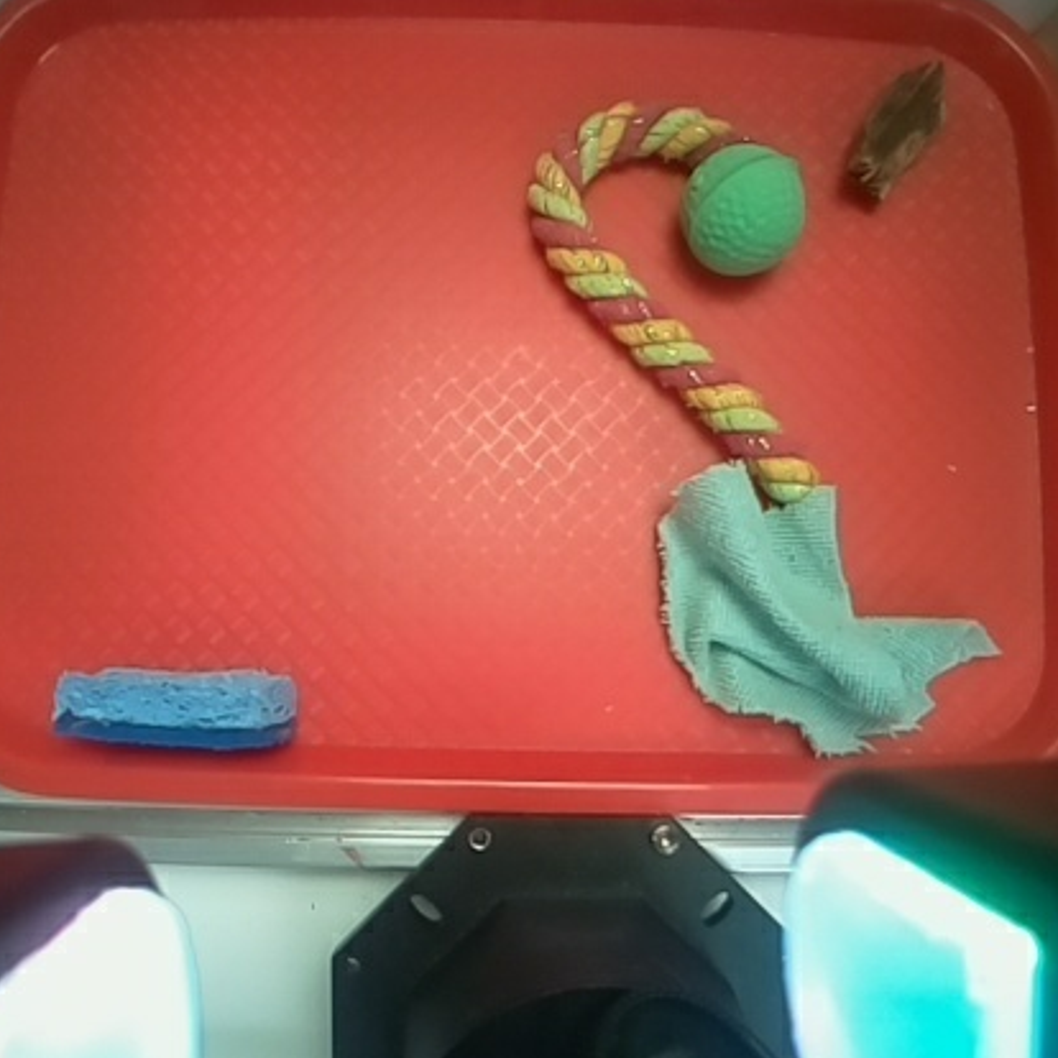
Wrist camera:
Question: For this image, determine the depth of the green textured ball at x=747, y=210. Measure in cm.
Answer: roughly 26.6 centimeters

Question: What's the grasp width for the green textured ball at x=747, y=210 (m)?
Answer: roughly 0.041 meters

